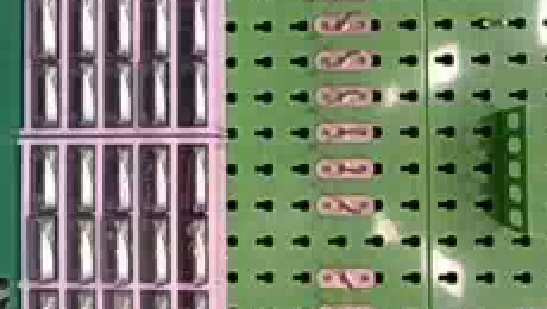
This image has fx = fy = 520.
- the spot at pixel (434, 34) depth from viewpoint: 71.5 centimetres
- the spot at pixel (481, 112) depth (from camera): 71.8 centimetres
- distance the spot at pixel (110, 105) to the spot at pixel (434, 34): 44.4 centimetres
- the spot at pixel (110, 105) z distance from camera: 57.0 centimetres
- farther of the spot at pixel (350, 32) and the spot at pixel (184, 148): the spot at pixel (350, 32)
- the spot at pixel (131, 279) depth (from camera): 57.1 centimetres
